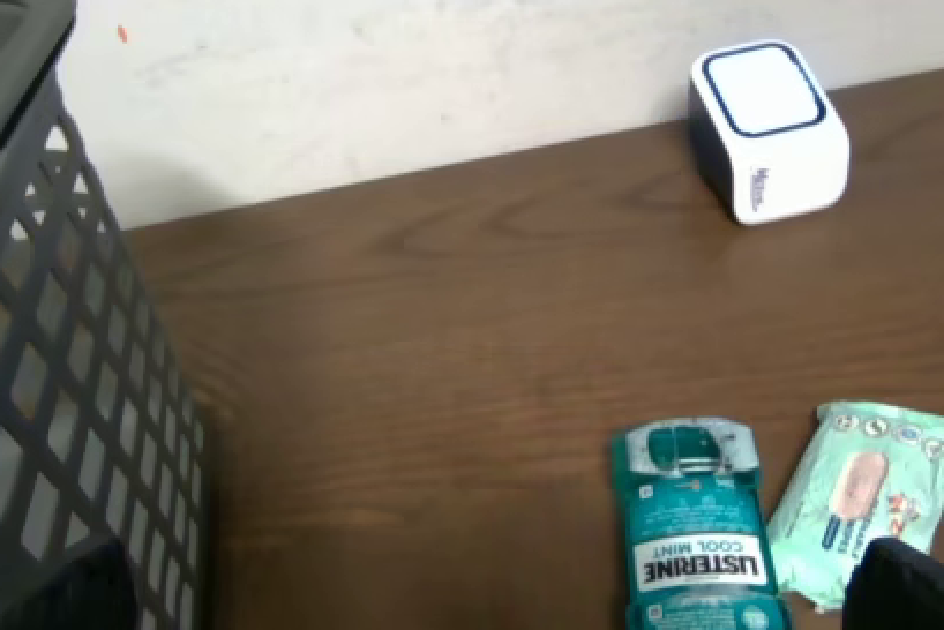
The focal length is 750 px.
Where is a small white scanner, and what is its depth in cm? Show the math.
Position in the image: (767, 132)
Edges: (746, 45), (788, 215)
Apparent size = √((788 − 746)² + (215 − 45)²) = 175 px
Actual size ≈ 13.4 cm
Distance = focal length × actual size / apparent size = 750 × 13.4 / 175 = 57.4 cm
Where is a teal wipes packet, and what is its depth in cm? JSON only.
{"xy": [889, 453], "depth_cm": 37.2}
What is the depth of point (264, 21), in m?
0.572
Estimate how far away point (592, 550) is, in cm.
39.3
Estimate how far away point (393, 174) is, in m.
0.676
